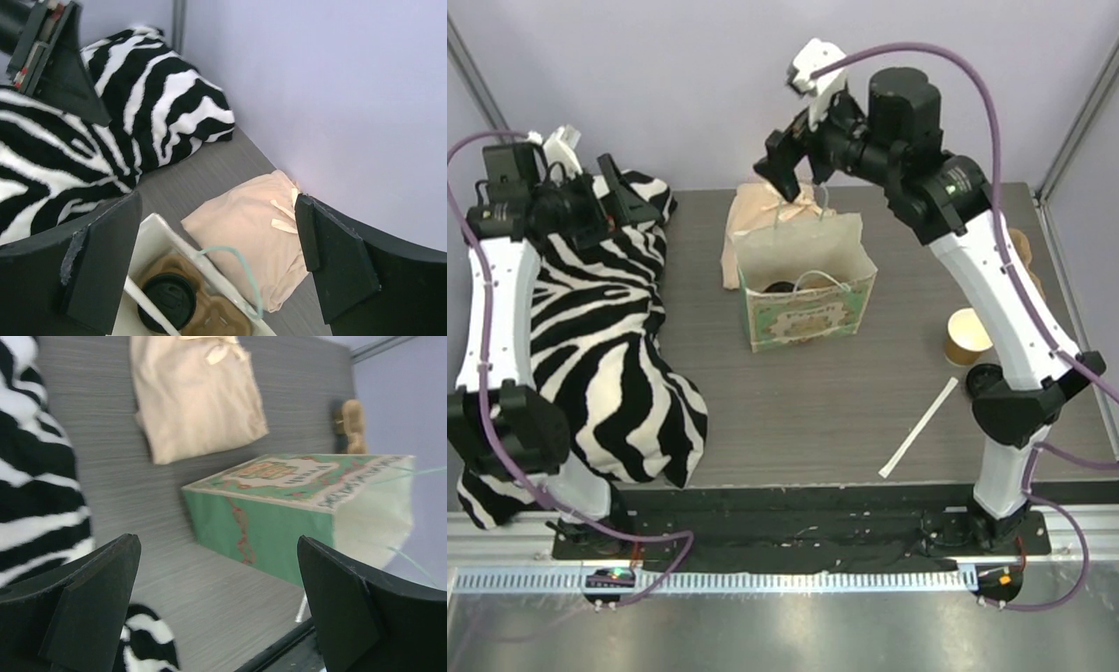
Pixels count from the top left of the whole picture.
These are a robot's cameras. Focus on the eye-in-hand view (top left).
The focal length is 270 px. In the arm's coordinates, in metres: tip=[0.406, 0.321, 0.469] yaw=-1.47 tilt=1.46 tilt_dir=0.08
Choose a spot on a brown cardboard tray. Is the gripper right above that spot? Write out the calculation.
Brown cardboard tray: at (223, 316)
Spot straight below the gripper: (177, 293)
Error right in the image ≈ 0.094 m
Error up in the image ≈ -0.020 m
Image right, in the arm's axes = (cos(yaw), sin(yaw)) = (cos(-1.47), sin(-1.47)) = (0.101, -0.995)
Image up, in the arm's axes = (-sin(yaw), cos(yaw)) = (0.995, 0.101)
Move = error right · image right + error up · image up = 0.094 · (0.101, -0.995) + (-0.020) · (0.995, 0.101) = (-0.010, -0.096) m
New position = tip + move = (0.406, 0.321) + (-0.010, -0.096) = (0.396, 0.225) m
Distance to move = √((-0.010)² + (-0.096)²) = 0.097 m
Lined up (within 0.02 m)? 0.097 ≥ 0.02, so no
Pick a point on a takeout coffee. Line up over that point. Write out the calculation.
Takeout coffee: at (168, 300)
Spot straight below the gripper: (177, 293)
Error right in the image ≈ -0.011 m
Error up in the image ≈ -0.010 m
Image right, in the arm's axes = (cos(yaw), sin(yaw)) = (cos(-1.47), sin(-1.47)) = (0.101, -0.995)
Image up, in the arm's axes = (-sin(yaw), cos(yaw)) = (0.995, 0.101)
Move = error right · image right + error up · image up = -0.011 · (0.101, -0.995) + (-0.010) · (0.995, 0.101) = (-0.011, 0.010) m
New position = tip + move = (0.406, 0.321) + (-0.011, 0.010) = (0.395, 0.331) m
Distance to move = √((-0.011)² + 0.010²) = 0.015 m
Lined up to begin with (within 0.02 m)? 0.015 < 0.02, so yes
